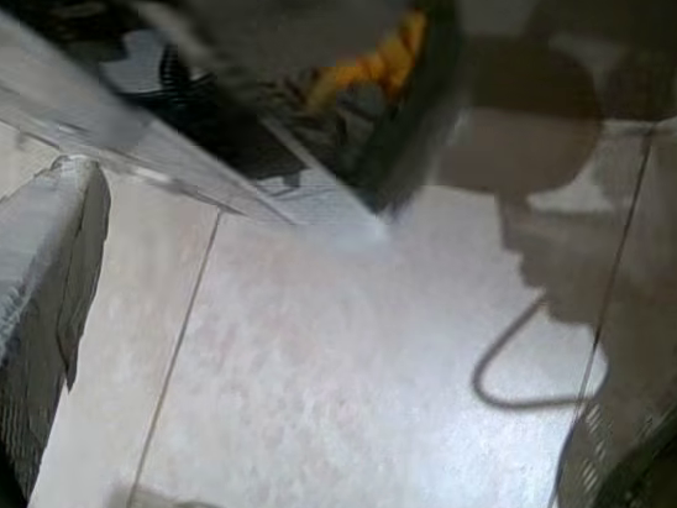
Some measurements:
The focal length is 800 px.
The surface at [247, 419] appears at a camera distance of 0.70 m.
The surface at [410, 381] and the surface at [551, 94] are 0.26 m apart.
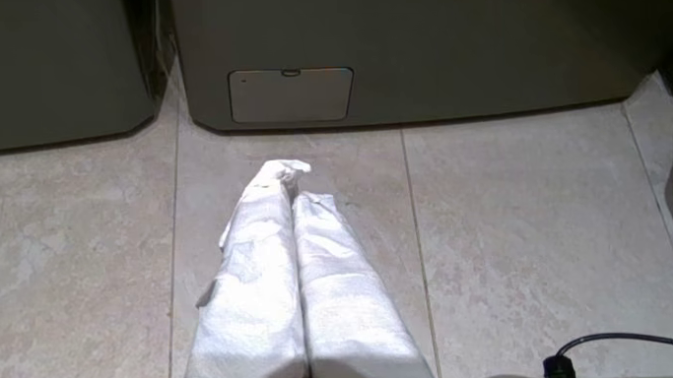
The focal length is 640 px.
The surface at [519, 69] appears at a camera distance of 0.94 m.
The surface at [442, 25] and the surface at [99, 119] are 0.48 m apart.
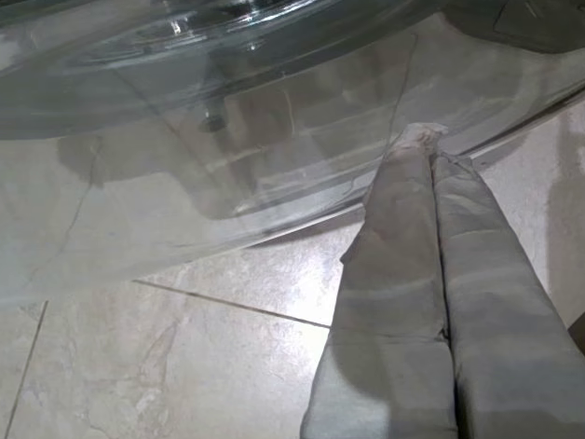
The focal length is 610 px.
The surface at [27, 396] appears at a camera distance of 0.75 m.
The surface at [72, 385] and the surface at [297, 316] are 0.27 m apart.
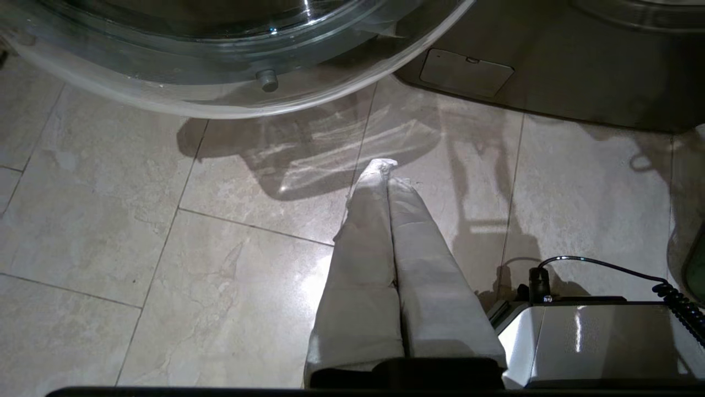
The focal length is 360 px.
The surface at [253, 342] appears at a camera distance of 0.70 m.
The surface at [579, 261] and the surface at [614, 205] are 0.15 m apart.
